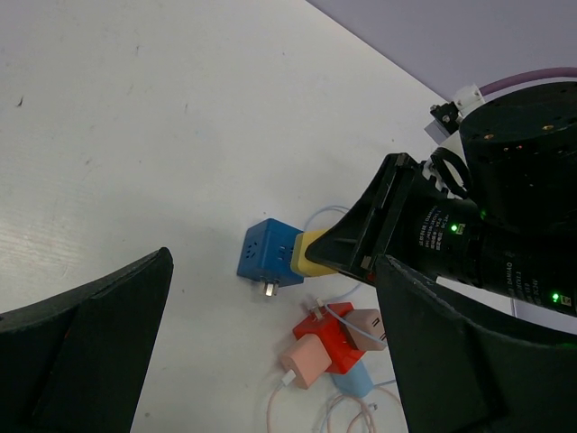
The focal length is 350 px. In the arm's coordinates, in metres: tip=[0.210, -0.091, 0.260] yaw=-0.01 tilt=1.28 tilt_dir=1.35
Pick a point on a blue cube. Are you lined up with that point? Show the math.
Blue cube: at (266, 253)
Going straight down, the gripper lands at: (136, 305)
Offset right in the picture ≈ 0.109 m
Offset up in the picture ≈ 0.056 m
Picture right, in the arm's axes = (cos(yaw), sin(yaw)) = (cos(-0.01), sin(-0.01)) = (1.000, -0.010)
Picture up, in the arm's axes = (-sin(yaw), cos(yaw)) = (0.010, 1.000)
Move = offset right × picture right + offset up × picture up = 0.109 × (1.000, -0.010) + 0.056 × (0.010, 1.000) = (0.110, 0.055) m
Target = tip + move = (0.210, -0.091) + (0.110, 0.055) = (0.320, -0.036) m
Length of the move = √(0.110² + 0.055²) = 0.123 m
Lined up (within 0.02 m)? 0.123 ≥ 0.02, so no
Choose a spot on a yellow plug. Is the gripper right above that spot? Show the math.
Yellow plug: at (301, 258)
Going straight down, the gripper lands at: (136, 305)
Offset right in the picture ≈ 0.120 m
Offset up in the picture ≈ 0.044 m
Picture right, in the arm's axes = (cos(yaw), sin(yaw)) = (cos(-0.01), sin(-0.01)) = (1.000, -0.010)
Picture up, in the arm's axes = (-sin(yaw), cos(yaw)) = (0.010, 1.000)
Move = offset right × picture right + offset up × picture up = 0.120 × (1.000, -0.010) + 0.044 × (0.010, 1.000) = (0.120, 0.043) m
Target = tip + move = (0.210, -0.091) + (0.120, 0.043) = (0.330, -0.048) m
Length of the move = √(0.120² + 0.043²) = 0.127 m
Lined up (within 0.02 m)? 0.127 ≥ 0.02, so no
